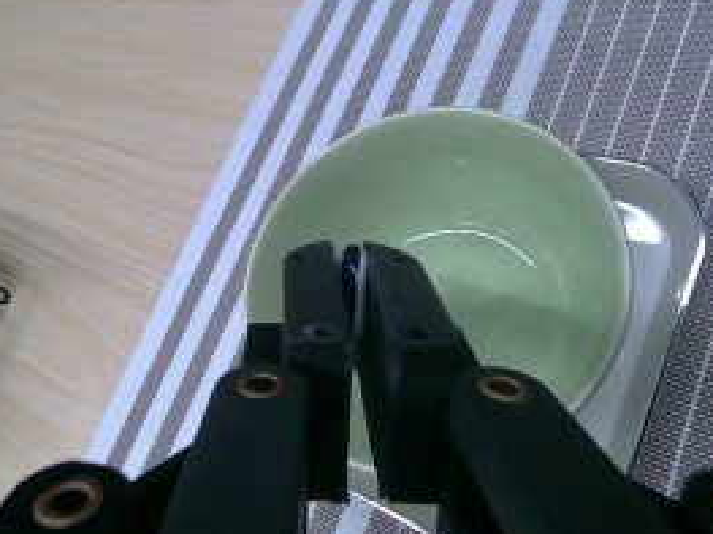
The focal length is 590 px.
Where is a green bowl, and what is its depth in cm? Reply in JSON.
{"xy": [454, 185], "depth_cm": 22.1}
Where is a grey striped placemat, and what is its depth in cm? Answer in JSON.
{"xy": [657, 36], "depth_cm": 25.0}
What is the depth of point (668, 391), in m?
0.201
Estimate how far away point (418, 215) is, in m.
0.235
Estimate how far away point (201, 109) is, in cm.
36.3
